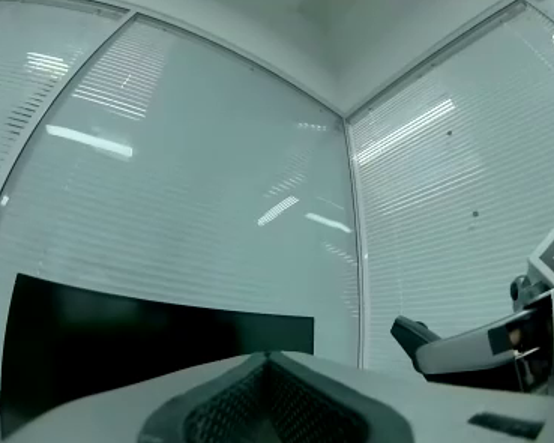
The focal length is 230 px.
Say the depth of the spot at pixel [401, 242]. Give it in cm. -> 87
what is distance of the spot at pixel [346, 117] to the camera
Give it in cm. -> 139
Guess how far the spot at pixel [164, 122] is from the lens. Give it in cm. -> 68
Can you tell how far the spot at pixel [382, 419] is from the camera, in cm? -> 5
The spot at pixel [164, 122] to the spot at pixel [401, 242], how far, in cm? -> 100
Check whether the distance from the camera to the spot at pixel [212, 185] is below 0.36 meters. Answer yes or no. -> No
